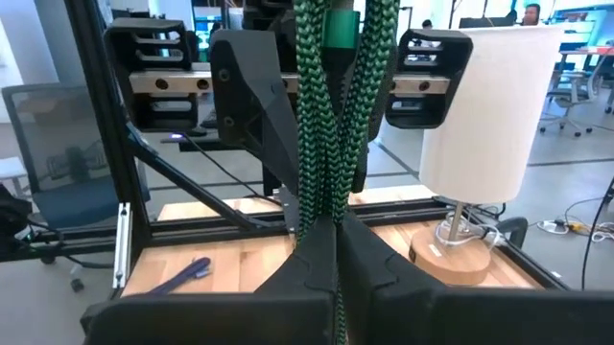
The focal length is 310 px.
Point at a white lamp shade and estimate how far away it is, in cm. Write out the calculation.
Position in the image: (476, 149)
Endpoints: (460, 201), (511, 27)
Size in the image = sqrt((511 - 460)^2 + (201 - 27)^2) = 181 px
True size ≈ 24.3 cm
Depth = focal length * true size / size in the image = 310 * 24.3 / 181 = 41.6 cm
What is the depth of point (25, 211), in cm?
60.5
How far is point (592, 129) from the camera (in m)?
4.310
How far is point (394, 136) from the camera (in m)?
4.237
